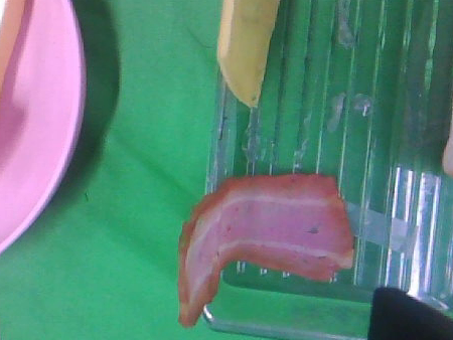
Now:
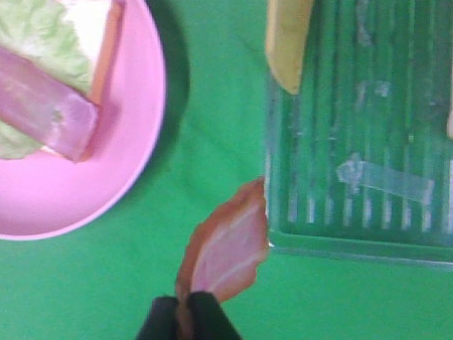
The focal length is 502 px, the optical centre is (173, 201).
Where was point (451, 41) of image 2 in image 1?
[451, 49]
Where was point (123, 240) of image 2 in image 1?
[26, 287]
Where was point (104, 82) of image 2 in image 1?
[3, 79]
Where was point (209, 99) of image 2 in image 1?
[143, 107]
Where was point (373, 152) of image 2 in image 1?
[348, 186]
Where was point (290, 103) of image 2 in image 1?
[247, 117]
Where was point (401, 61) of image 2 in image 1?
[387, 71]
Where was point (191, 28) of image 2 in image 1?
[121, 13]
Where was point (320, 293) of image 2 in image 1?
out of view
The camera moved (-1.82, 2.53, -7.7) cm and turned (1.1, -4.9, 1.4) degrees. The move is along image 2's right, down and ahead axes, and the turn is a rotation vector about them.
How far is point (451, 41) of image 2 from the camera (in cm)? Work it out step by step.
In image 1: (451, 49)
Lens distortion: small
Without the rotation = (451, 49) rotated by (-1.1, 4.9, -1.4) degrees = (504, 44)
Parallax in x = 504 - 451 = 53 px
Pixels from centre = 504 - 173 = 331 px
Depth = (focal length * move right - pixels from centre * move ahead) / parallax = (502 * (-1.82) - 331 * (-7.7)) / 53 = (-913.64 - (-2548.7)) / 53 = 1635.06 / 53 = 30.9 cm
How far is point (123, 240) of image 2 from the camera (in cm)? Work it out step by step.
In image 1: (26, 287)
Lens distortion: small
Without the rotation = (26, 287) rotated by (-1.1, 4.9, -1.4) degrees = (73, 298)
Parallax in y = 298 - 240 = 58 px
Pixels from centre = 298 - 201 = 97 px
Depth = (focal length * move down - pixels from centre * move ahead) / parallax = (502 * 2.53 - 97 * (-7.7)) / 58 = (1270.06 - (-746.9)) / 58 = 2016.96 / 58 = 34.8 cm
